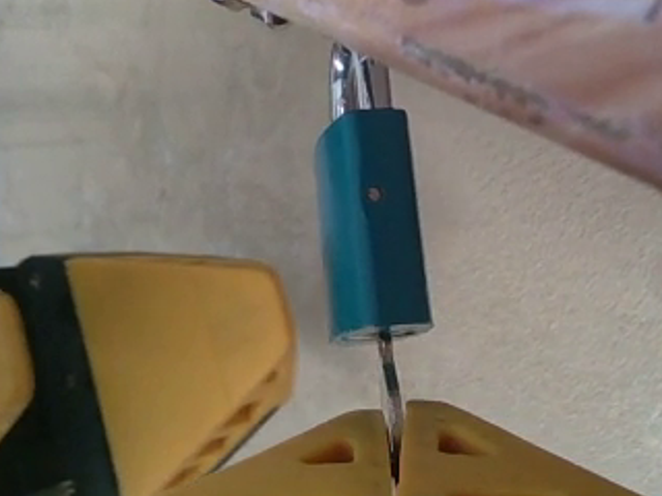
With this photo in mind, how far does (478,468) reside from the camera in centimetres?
7.9

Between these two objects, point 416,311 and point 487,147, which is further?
point 487,147

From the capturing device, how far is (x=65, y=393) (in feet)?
0.611

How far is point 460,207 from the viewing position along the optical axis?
170mm

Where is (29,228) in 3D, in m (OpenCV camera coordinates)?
(-0.182, -0.013, 0.512)

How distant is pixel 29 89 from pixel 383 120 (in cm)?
43.4

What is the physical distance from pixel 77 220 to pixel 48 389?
0.803 ft

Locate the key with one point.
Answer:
[389, 377]

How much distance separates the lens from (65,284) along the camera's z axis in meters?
0.186

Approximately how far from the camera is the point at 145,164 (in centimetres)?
32.6

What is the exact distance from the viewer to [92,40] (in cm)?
37.0

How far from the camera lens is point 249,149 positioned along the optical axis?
24.9 centimetres

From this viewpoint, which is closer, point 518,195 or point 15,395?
point 15,395

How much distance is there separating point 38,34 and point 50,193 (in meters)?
0.087

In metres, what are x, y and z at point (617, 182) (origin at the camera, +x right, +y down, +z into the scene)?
(0.049, -0.011, 0.135)

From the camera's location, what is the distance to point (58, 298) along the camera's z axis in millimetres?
186

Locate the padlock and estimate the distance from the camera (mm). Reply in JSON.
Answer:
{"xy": [373, 224], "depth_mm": 88}

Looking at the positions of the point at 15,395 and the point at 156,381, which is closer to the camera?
the point at 15,395

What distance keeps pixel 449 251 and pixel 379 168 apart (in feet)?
0.288
